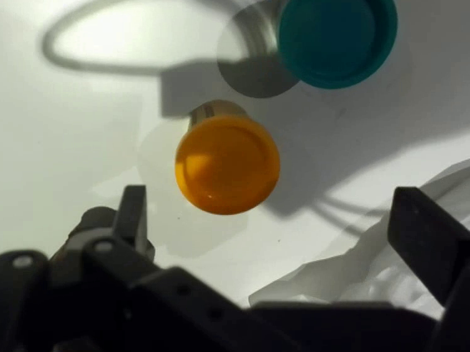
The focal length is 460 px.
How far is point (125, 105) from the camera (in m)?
0.267
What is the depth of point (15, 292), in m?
0.097
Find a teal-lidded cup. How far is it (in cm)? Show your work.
Position in the image: (338, 16)
Endpoints: (276, 29), (397, 29)
Apparent size = 397 - 276 = 121 px
Physical size ≈ 5.1 cm
Distance from the camera = focal length * physical size / apparent size = 460 * 5.1 / 121 = 19.4 cm
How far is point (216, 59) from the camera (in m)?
0.256
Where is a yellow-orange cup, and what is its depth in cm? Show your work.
Position in the image: (227, 153)
Endpoints: (180, 142), (277, 179)
Apparent size = sqrt((277 - 180)^2 + (179 - 142)^2) = 104 px
Physical size ≈ 4.8 cm
Distance from the camera = focal length * physical size / apparent size = 460 * 4.8 / 104 = 21.2 cm
